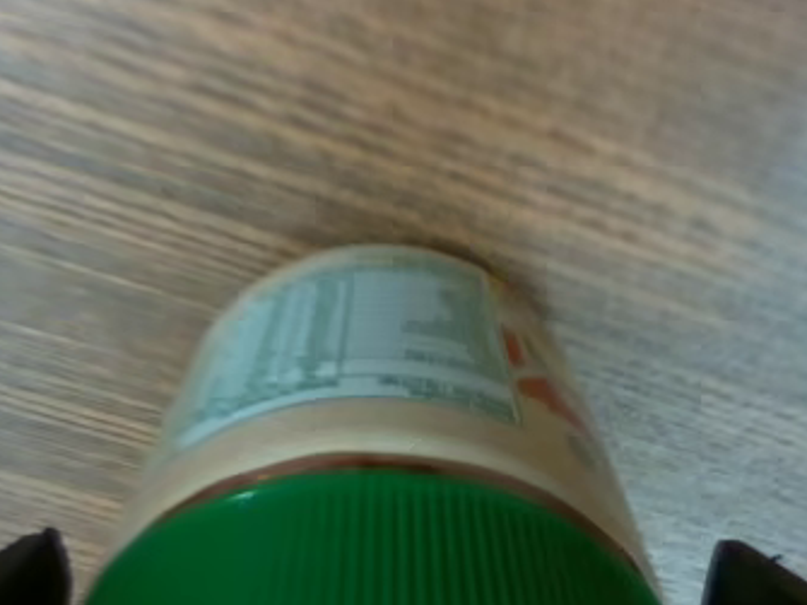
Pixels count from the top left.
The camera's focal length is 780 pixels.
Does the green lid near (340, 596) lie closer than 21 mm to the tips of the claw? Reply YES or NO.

NO

